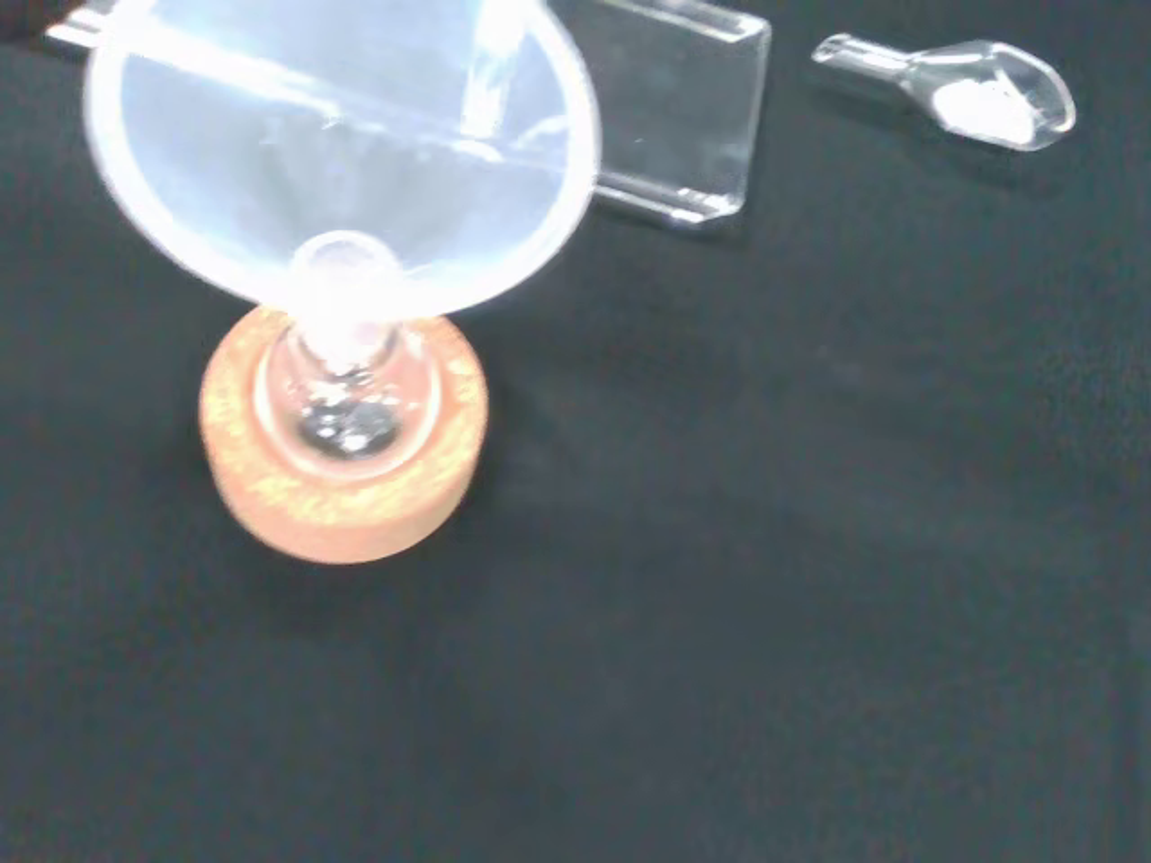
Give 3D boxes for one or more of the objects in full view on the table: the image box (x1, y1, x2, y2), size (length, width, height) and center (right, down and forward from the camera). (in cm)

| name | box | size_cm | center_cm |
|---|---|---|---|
| round cork ring | [200, 307, 487, 565] | [7.8, 6.8, 2.9] | [-6.7, 0.3, 32.0] |

